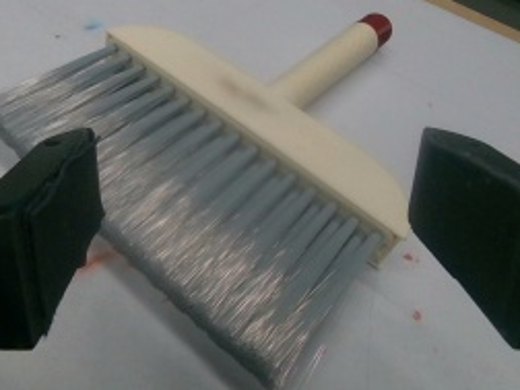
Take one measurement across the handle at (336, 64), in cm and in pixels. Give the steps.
Physical size ≈ 2.1 cm
Opposite edges: (322, 45), (344, 75)
Apparent size = √((344 − 322)² + (75 − 45)²) = 37 px
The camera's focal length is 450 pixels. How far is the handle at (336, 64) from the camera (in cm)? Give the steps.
Depth = focal length × physical size ÷ apparent size = 450 × 2.1 ÷ 37 = 25.5 cm
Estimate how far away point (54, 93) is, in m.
0.188
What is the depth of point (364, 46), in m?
0.271
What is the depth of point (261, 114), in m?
0.195
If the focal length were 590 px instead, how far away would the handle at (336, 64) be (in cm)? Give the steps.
Depth = focal length × physical size ÷ apparent size = 590 × 2.1 ÷ 37 = 33.5 cm
